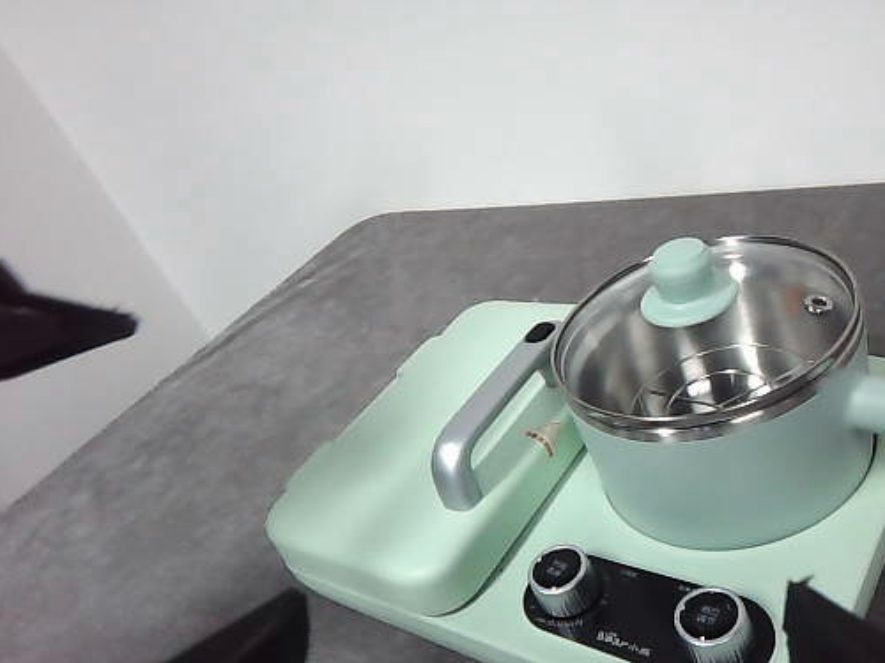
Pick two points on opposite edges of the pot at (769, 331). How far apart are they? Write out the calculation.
Actual size ~ 16.6 cm
Opposite edges: (736, 238), (752, 543)
Size in the image = sqrt((752 - 736)**2 + (543 - 238)**2) = 305 px
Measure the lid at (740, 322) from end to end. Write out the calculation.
Actual size ~ 15.1 cm
Opposite edges: (559, 377), (854, 288)
Size in the image = sqrt((854 - 559)**2 + (377 - 288)**2) = 308 px
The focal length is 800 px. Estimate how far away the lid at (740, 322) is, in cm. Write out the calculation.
Distance = focal length * actual size / size in the image = 800 * 15.1 / 308 = 39.2 cm
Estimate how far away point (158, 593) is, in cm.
62.6
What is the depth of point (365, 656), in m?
0.507
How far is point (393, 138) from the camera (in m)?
1.002
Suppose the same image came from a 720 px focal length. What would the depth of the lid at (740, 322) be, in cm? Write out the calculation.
Distance = focal length * actual size / size in the image = 720 * 15.1 / 308 = 35.3 cm
